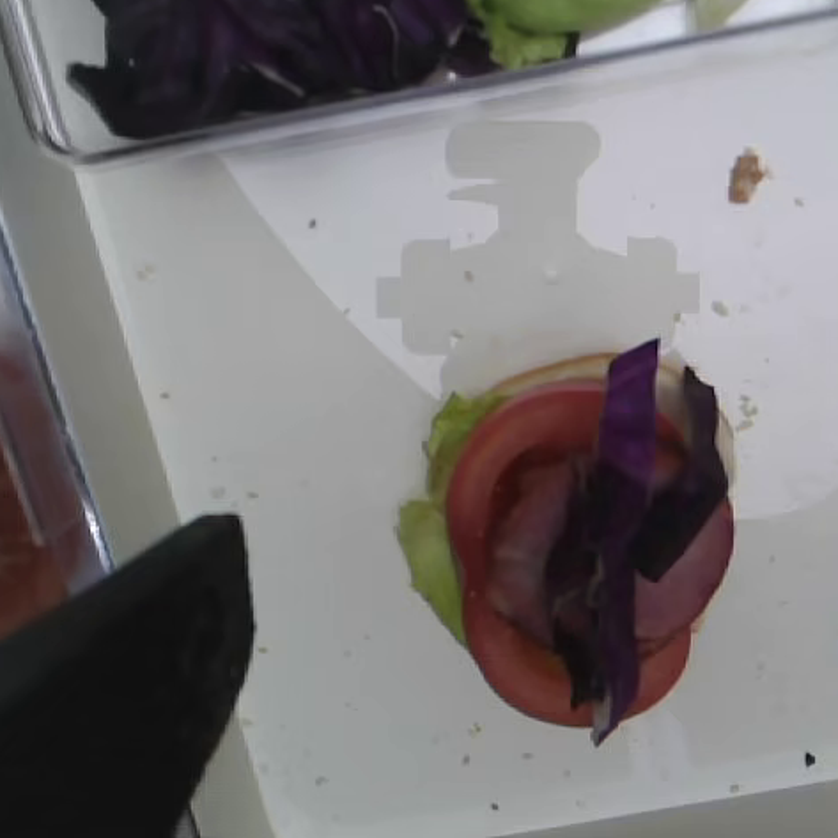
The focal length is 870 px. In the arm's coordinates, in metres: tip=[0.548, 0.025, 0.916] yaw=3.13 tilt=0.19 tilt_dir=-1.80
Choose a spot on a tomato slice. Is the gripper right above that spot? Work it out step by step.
Tomato slice: at (551, 420)
Going straight down, the gripper lands at: (528, 413)
Error right in the image: about 0.005 m
Error up in the image: about -0.002 m
Image right, in the arm's axes = (cos(yaw), sin(yaw)) = (cos(3.13), sin(3.13)) = (-1.000, 0.012)
Image up, in the arm's axes = (-sin(yaw), cos(yaw)) = (-0.012, -1.000)
Move = error right * image right + error up * image up = 0.005 * (-1.000, 0.012) + (-0.002) * (-0.012, -1.000) = (-0.005, 0.002) m
Goal = tip + move = (0.548, 0.025) + (-0.005, 0.002) = (0.543, 0.027) m
Length of the move = sqrt((-0.005)^2 + 0.002^2) = 0.005 m
Lined up (within 0.02 m)? 0.005 < 0.02, so yes
